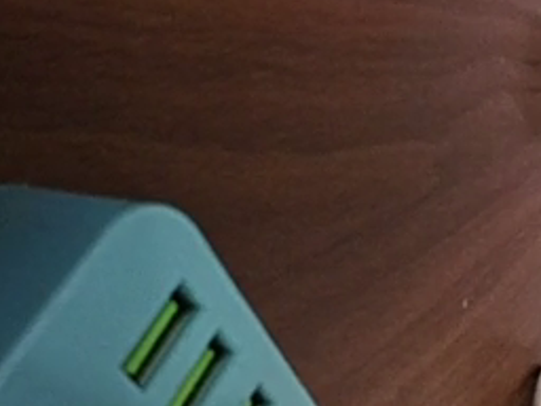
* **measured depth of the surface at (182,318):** 0.08 meters
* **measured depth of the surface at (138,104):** 0.11 meters
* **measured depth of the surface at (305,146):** 0.15 meters
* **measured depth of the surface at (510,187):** 0.26 meters
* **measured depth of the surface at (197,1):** 0.12 meters
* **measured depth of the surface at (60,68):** 0.10 meters
